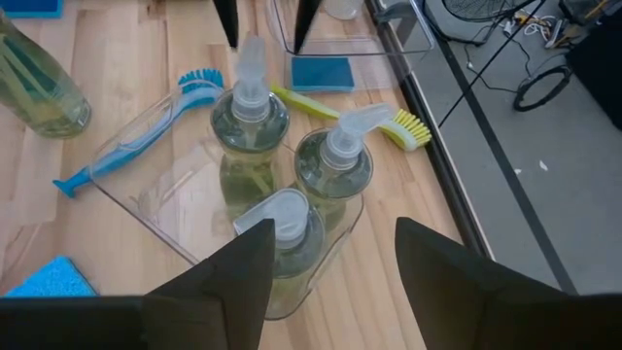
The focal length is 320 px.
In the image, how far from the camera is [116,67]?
0.48 meters

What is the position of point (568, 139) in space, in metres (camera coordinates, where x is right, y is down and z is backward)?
(1.468, -0.213, -1.759)

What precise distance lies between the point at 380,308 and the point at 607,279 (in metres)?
1.65

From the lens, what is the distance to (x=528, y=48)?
2058mm

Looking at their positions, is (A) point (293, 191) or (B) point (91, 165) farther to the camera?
(B) point (91, 165)

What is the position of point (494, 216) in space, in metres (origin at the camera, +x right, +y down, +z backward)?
(0.872, 0.184, -1.467)

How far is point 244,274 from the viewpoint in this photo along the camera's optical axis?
0.07 m

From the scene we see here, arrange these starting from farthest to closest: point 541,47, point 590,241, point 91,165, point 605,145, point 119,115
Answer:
point 541,47 > point 605,145 > point 590,241 > point 119,115 > point 91,165

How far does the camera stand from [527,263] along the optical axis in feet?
4.55

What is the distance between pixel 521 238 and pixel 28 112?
68.27 inches

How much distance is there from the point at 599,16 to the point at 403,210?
2611 mm

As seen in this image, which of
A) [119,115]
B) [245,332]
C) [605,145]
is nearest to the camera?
[245,332]

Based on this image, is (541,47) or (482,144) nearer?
(482,144)

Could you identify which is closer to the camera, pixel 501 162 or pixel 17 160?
pixel 17 160

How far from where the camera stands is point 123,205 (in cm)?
39.8

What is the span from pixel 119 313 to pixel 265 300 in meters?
0.06

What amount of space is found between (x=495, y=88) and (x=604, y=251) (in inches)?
39.16

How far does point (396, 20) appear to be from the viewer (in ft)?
1.91

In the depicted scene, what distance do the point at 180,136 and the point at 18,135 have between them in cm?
20.3

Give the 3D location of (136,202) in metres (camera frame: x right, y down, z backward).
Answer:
(-0.221, 0.033, -0.403)

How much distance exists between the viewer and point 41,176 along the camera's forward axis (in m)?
0.40

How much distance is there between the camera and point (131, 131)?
1.453ft

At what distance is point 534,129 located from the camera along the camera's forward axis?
1749 mm
